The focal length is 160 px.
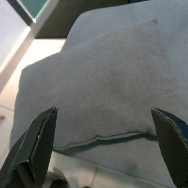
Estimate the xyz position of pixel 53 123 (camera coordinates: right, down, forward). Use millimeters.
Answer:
(-27, 20, 104)

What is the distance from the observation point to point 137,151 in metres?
0.28

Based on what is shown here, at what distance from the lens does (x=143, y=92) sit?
24.7 centimetres

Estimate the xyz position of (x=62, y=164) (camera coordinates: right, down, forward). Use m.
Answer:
(-0.154, 0.340, 0.761)

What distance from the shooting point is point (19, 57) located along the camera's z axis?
123.8cm

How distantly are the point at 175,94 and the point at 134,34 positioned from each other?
145mm

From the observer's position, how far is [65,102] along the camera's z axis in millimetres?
296

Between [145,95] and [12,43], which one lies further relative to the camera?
[12,43]

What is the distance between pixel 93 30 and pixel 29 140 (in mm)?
524

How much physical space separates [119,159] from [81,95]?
0.436 ft

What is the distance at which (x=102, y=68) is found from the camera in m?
0.29

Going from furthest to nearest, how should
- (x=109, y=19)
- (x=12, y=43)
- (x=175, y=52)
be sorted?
(x=12, y=43)
(x=109, y=19)
(x=175, y=52)

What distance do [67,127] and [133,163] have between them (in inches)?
5.11

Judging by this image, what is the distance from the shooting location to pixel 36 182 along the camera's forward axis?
0.246 feet

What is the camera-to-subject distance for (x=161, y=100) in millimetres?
240

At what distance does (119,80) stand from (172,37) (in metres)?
0.23

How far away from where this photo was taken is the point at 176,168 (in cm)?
8.9

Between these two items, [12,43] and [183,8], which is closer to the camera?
[183,8]

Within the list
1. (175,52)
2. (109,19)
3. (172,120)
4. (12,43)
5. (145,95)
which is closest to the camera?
(172,120)

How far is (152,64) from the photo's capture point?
10.47 inches

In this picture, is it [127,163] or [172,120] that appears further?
[127,163]

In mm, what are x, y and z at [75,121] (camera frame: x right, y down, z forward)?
(-34, 48, 278)

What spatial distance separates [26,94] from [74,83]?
141mm
